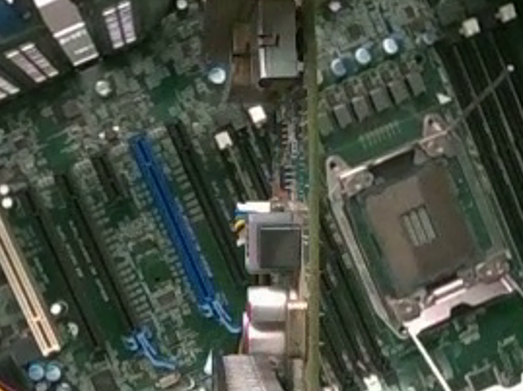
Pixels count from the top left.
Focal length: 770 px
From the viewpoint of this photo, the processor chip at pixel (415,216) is 40.0cm away.
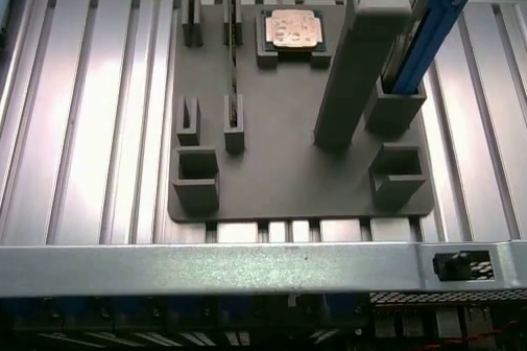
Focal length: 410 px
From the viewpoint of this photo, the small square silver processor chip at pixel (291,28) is 36.7cm away.
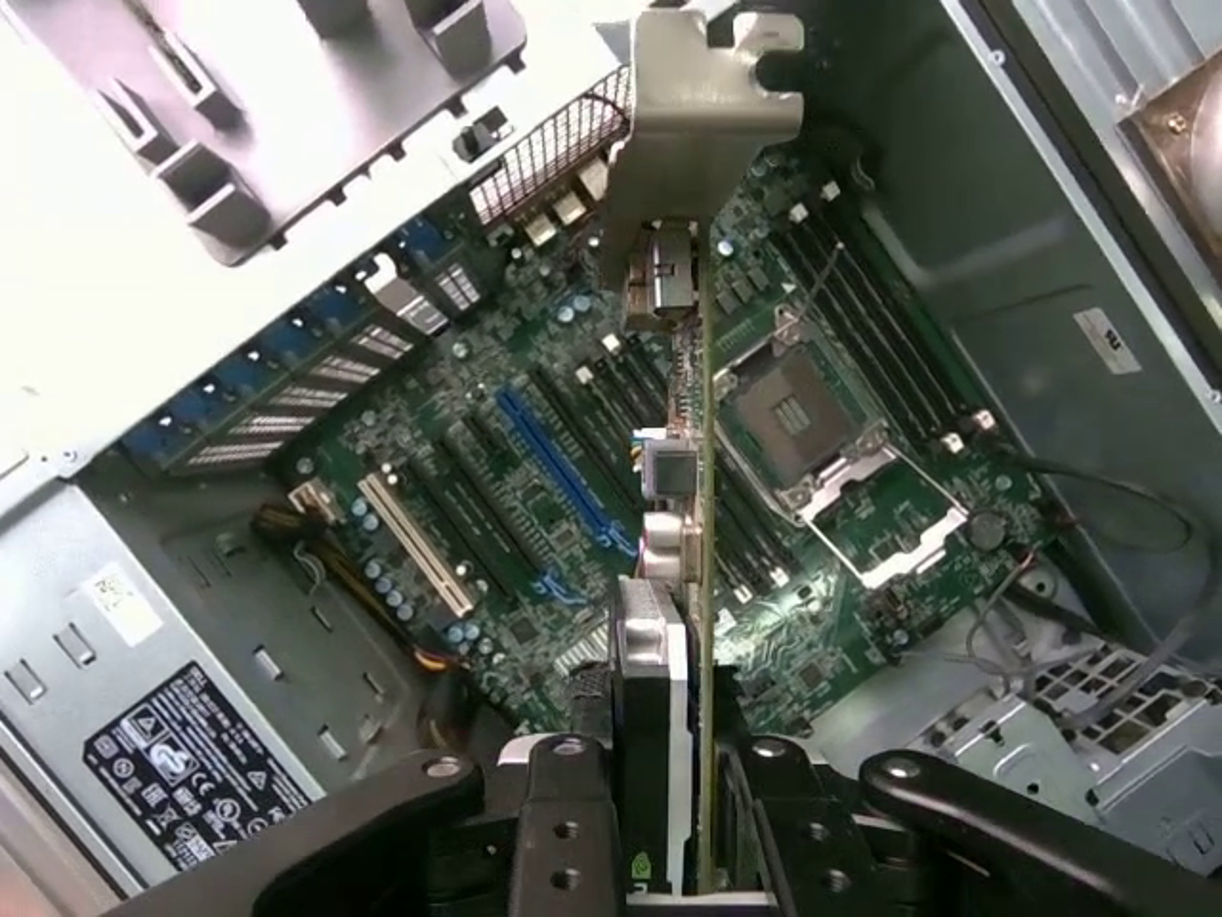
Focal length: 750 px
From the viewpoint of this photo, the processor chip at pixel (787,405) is 39.9cm away.
